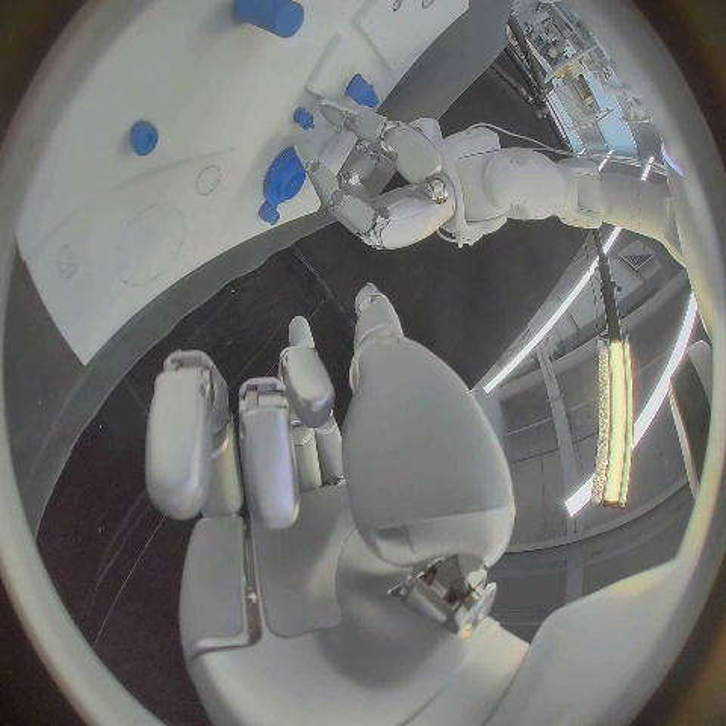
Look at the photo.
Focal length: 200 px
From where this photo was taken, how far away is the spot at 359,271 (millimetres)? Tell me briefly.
Depth: 1009 millimetres.

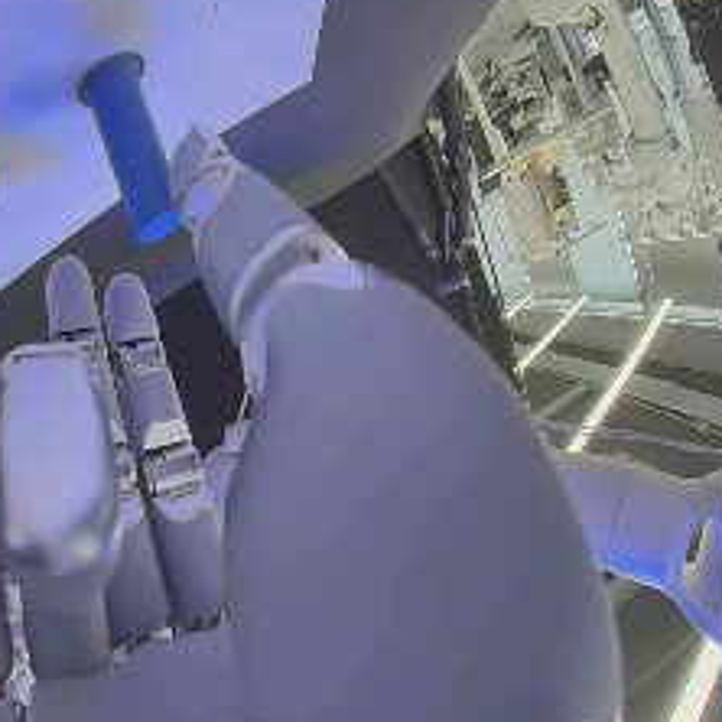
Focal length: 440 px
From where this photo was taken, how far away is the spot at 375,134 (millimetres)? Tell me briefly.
Depth: 445 millimetres.

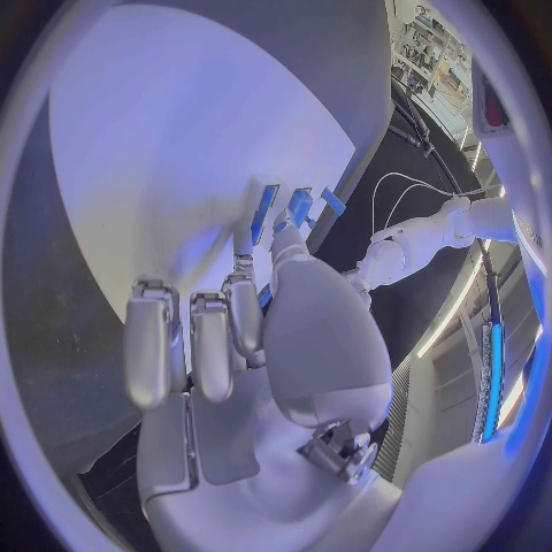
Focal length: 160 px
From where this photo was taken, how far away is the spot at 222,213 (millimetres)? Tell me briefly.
Depth: 103 millimetres.

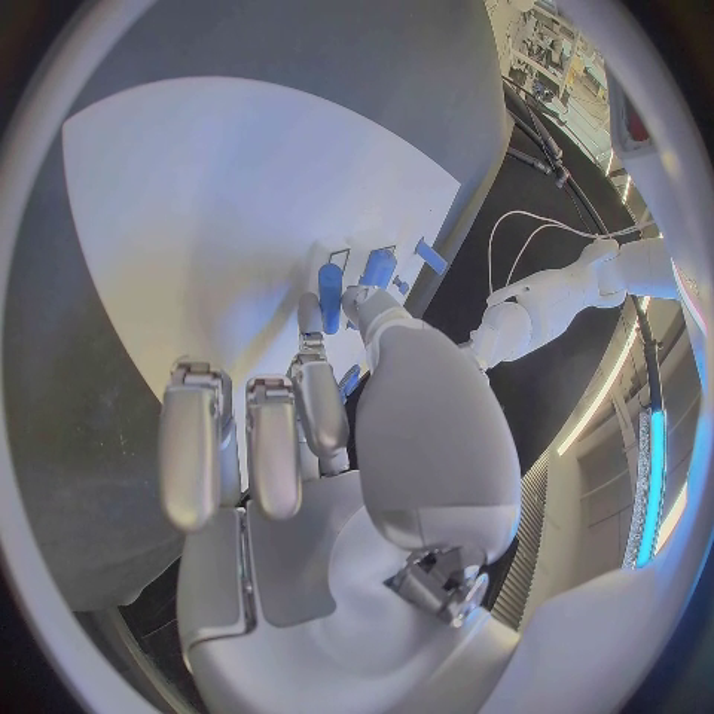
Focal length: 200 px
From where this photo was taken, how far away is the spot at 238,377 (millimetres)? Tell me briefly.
Depth: 127 millimetres.

